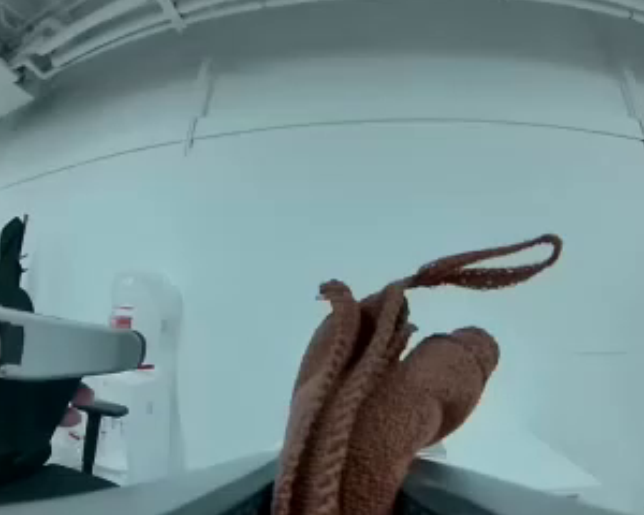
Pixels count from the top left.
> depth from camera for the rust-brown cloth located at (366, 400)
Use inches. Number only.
3.0
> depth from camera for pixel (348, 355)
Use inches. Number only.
3.4
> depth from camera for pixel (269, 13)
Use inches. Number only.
82.1
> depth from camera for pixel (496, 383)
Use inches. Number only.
46.3
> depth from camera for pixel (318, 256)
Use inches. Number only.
59.1
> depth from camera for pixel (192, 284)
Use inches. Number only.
63.6
